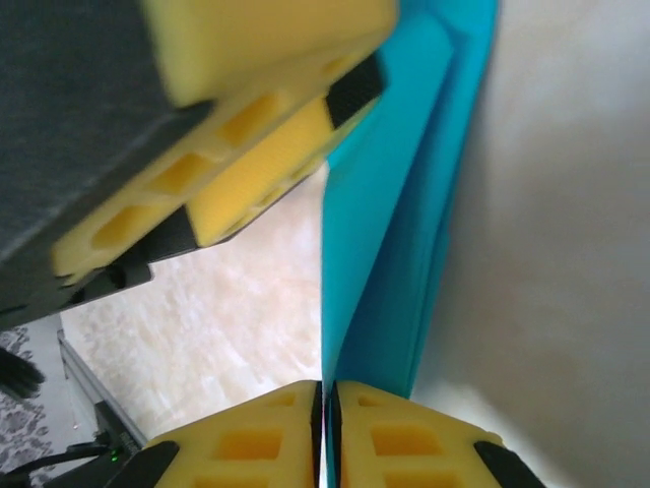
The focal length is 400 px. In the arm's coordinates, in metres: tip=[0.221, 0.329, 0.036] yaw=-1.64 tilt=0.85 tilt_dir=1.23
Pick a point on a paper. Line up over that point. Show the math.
Paper: pixel (402, 244)
Going straight down, the gripper lands at: (369, 376)
Gap right in the image ~ 0.003 m
Gap up in the image ~ 0.034 m
Image right, in the arm's axes = (cos(yaw), sin(yaw)) = (cos(-1.64), sin(-1.64)) = (-0.069, -0.998)
Image up, in the arm's axes = (-sin(yaw), cos(yaw)) = (0.998, -0.069)
Move = gap right * image right + gap up * image up = 0.003 * (-0.069, -0.998) + 0.034 * (0.998, -0.069) = (0.034, -0.005) m
Goal = tip + move = (0.221, 0.329) + (0.034, -0.005) = (0.255, 0.324) m
Distance to move = sqrt(0.034**2 + (-0.005)**2) = 0.034 m
Lined up before moving (within 0.02 m)? 0.034 >= 0.02, so no
